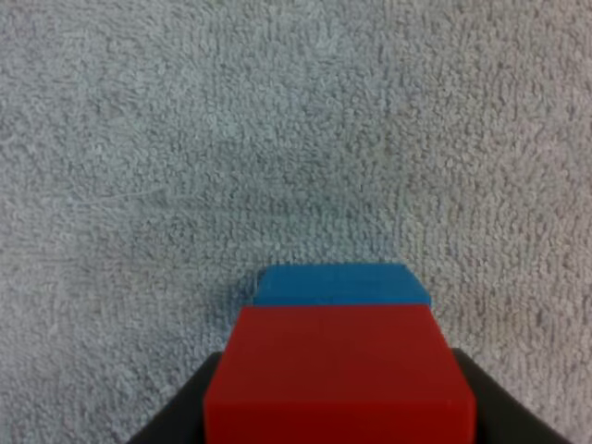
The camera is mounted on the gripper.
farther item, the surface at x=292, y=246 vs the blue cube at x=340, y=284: surface at x=292, y=246
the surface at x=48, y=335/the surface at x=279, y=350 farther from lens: surface at x=48, y=335
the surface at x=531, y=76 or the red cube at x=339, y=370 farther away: surface at x=531, y=76
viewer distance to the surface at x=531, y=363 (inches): 6.7
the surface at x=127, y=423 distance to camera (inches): 6.6
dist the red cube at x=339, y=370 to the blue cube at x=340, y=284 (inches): 1.6
